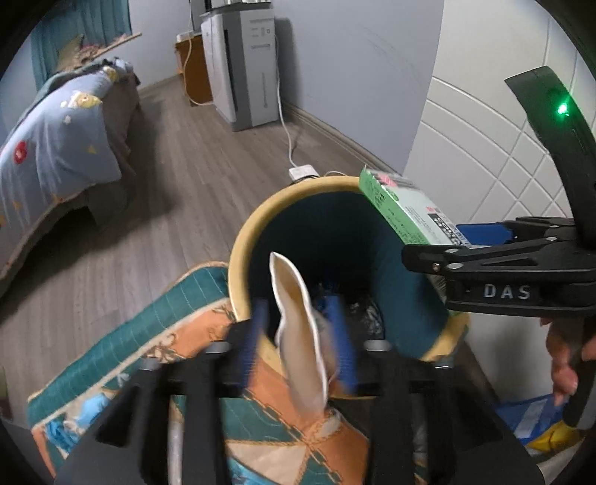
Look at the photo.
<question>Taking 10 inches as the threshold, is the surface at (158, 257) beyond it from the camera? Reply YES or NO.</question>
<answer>YES</answer>
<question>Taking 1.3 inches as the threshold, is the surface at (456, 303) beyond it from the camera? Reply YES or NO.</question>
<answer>YES</answer>
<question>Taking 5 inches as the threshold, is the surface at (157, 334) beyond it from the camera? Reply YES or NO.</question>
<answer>YES</answer>
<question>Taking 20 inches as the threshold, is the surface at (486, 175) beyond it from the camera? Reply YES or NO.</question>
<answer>NO</answer>
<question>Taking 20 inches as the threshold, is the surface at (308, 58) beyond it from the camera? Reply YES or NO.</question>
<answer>YES</answer>
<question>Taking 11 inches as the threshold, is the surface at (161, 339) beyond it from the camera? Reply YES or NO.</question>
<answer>NO</answer>
